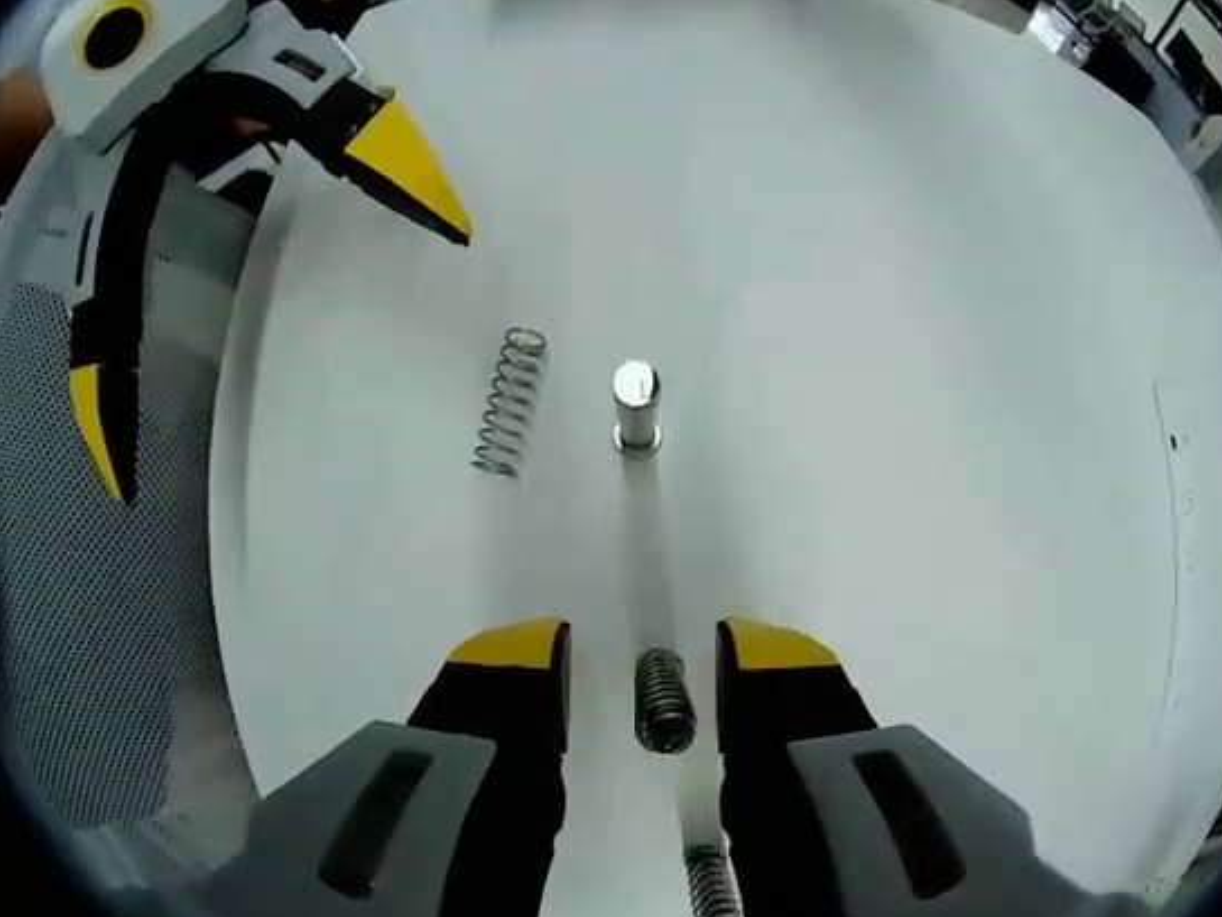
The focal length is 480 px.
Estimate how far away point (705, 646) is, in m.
0.146
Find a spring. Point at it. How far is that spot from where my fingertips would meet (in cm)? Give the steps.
Where the fingertips would meet: pixel (638, 637), depth ~ 12.5 cm
Spring: pixel (521, 364), depth ~ 17.3 cm
Forward = object depth - fingertip depth = 17.3 - 12.5 = 4.8 cm
Right of the fingertips ~ -4.2 cm
Down from the fingertips ~ -8.2 cm
Straight-line distance = sqrt(forward**2 + right**2 + down**2) = sqrt(4.8**2 + (-4.2)**2 + (-8.2)**2) = 10.4 cm
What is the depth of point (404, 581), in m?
0.153
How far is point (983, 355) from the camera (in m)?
0.171
